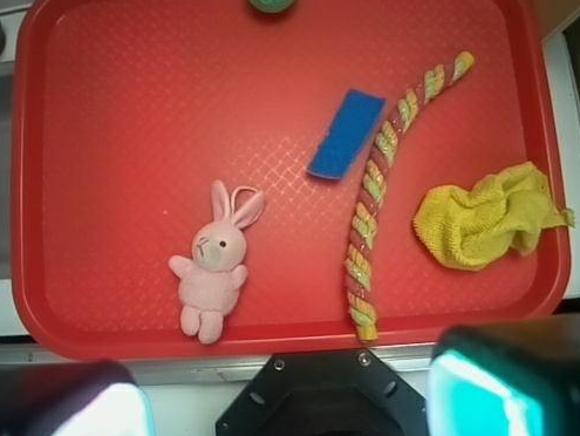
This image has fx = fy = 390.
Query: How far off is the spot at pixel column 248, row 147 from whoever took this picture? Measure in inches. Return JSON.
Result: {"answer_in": 12.0}
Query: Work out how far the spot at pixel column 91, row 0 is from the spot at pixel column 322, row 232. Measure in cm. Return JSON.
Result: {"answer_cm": 27.5}
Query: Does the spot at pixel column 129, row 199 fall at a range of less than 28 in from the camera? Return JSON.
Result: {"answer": true}
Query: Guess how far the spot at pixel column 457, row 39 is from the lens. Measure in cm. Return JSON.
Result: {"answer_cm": 31.7}
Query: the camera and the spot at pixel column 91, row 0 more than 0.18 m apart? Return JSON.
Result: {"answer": true}
